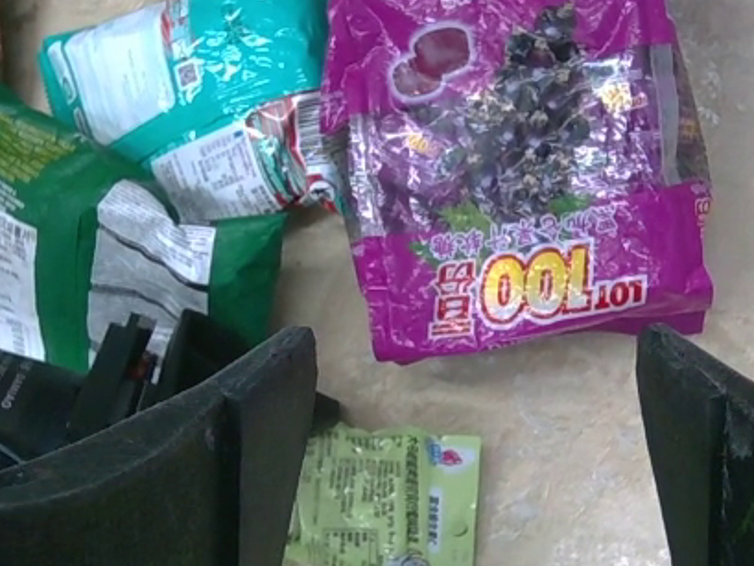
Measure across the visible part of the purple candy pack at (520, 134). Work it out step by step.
Real span ≈ 13.2 cm
Edge pixels: (349, 153), (695, 116)
Span in the image = √((695 - 349)² + (153 - 116)²) = 348 px
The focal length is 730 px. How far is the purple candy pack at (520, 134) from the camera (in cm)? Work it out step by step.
Distance = focal length · real span / span in the image = 730 · 13.2 / 348 = 27.7 cm
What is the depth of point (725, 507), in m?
0.097
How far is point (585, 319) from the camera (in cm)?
26.1
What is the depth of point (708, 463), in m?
0.103
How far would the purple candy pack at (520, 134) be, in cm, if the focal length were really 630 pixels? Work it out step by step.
Distance = focal length · real span / span in the image = 630 · 13.2 / 348 = 23.9 cm
